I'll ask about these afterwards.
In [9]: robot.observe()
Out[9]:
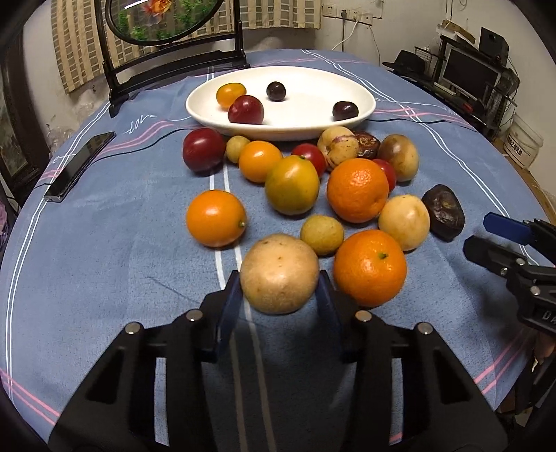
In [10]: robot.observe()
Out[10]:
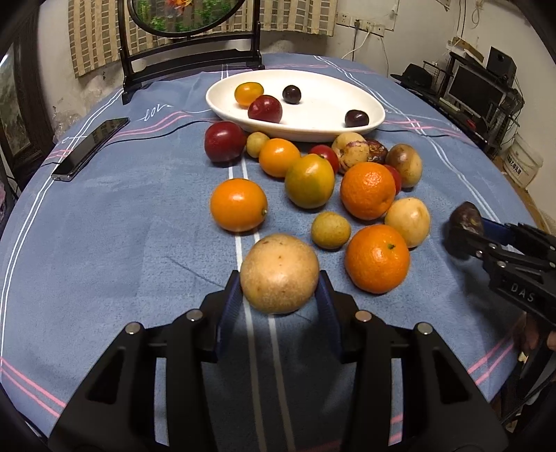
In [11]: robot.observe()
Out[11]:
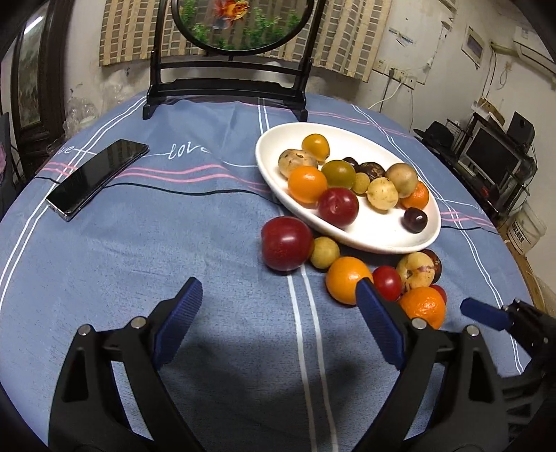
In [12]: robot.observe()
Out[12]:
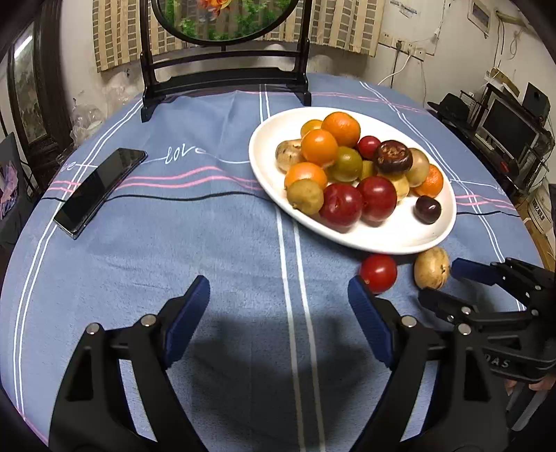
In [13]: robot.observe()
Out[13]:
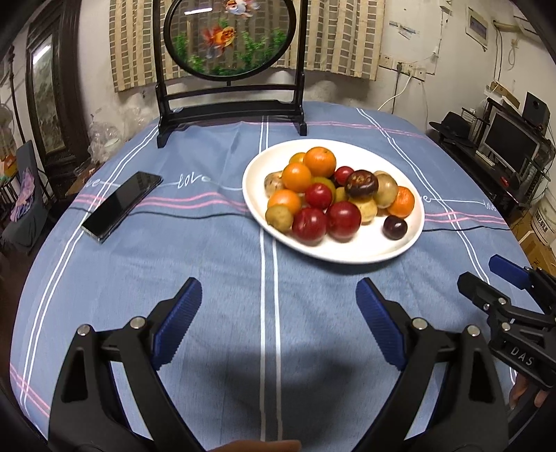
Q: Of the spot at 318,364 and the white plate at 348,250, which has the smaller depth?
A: Closer: the spot at 318,364
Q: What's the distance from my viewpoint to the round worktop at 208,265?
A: Close to 21.5 centimeters.
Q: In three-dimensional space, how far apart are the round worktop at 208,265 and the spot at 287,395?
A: Close to 15.0 centimeters.
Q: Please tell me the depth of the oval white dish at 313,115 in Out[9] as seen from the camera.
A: Around 24.6 centimeters.
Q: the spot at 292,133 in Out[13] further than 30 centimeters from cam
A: yes
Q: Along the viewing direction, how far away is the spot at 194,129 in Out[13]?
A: About 46.2 centimeters.
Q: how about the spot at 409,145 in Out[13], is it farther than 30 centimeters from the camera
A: yes
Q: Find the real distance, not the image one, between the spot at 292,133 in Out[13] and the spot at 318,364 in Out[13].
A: Straight line: 46.0 centimeters.
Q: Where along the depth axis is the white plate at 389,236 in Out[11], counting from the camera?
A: The camera is 21.0 centimeters from the white plate at 389,236 in Out[11].
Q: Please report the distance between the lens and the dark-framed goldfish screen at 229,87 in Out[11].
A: 40.3 centimeters.
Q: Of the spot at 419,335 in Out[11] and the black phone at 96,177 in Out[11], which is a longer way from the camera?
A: The black phone at 96,177 in Out[11] is further.
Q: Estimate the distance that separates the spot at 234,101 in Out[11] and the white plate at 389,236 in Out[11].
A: My estimate is 42.7 centimeters.
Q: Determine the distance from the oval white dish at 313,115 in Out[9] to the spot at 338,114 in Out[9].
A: That's roughly 3.8 centimeters.
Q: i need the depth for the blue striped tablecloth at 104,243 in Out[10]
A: Close to 13.4 centimeters.
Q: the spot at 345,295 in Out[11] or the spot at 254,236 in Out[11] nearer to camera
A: The spot at 345,295 in Out[11] is in front.
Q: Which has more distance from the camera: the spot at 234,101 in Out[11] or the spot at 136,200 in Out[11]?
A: It would be the spot at 234,101 in Out[11].
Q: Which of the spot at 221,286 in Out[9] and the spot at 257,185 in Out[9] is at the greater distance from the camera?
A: I'd go with the spot at 257,185 in Out[9].
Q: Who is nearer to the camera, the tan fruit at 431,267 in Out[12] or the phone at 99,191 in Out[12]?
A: The tan fruit sits closer.
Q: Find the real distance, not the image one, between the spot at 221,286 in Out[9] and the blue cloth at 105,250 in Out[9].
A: Approximately 11.3 centimeters.
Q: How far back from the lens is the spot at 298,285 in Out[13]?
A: About 20.6 centimeters.
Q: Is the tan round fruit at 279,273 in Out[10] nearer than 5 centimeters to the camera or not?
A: no
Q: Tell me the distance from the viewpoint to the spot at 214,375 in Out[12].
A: Around 10.8 centimeters.
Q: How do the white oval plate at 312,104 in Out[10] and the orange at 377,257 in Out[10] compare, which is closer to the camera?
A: The orange sits closer.
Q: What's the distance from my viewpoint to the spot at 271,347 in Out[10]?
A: It's 10.4 centimeters away.
